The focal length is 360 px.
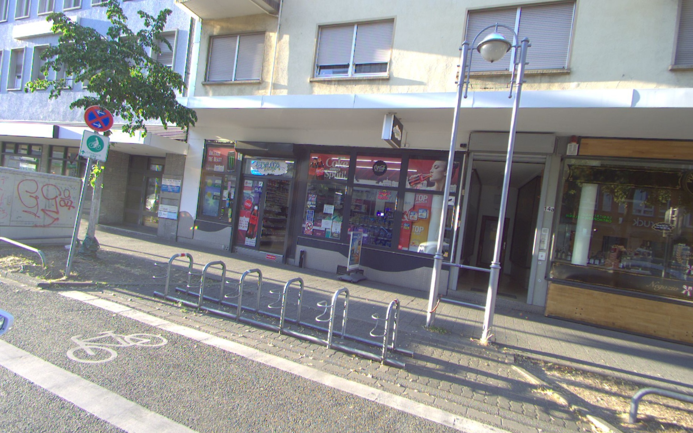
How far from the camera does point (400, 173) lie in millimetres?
8735

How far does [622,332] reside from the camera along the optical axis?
6.86m

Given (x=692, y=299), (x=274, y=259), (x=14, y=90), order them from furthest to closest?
(x=14, y=90), (x=274, y=259), (x=692, y=299)

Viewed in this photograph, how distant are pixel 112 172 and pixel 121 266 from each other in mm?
7942

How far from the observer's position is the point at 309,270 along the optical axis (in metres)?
9.40

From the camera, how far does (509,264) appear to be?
42.1 feet

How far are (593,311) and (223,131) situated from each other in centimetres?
1059

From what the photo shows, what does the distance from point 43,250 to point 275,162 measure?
5621 millimetres

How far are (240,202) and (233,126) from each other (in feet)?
7.16

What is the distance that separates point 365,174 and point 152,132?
25.9 feet

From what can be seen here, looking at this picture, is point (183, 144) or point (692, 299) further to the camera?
point (183, 144)

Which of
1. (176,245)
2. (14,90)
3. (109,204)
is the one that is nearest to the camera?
(176,245)

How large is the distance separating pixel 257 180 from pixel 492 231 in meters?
8.74

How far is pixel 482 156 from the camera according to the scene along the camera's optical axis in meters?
8.05

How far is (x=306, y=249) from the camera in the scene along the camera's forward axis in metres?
9.74

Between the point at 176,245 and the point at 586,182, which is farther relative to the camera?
the point at 176,245

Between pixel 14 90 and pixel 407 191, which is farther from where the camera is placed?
pixel 14 90

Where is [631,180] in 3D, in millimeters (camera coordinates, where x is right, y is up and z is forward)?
(5506, 854, 6923)

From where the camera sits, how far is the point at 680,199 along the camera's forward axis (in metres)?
12.4

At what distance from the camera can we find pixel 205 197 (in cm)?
1120

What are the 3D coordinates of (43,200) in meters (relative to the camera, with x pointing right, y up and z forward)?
(-7.05, 0.58, 8.24)

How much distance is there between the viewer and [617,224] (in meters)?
15.2

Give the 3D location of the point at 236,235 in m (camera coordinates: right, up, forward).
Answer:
(-3.35, -0.26, 10.72)
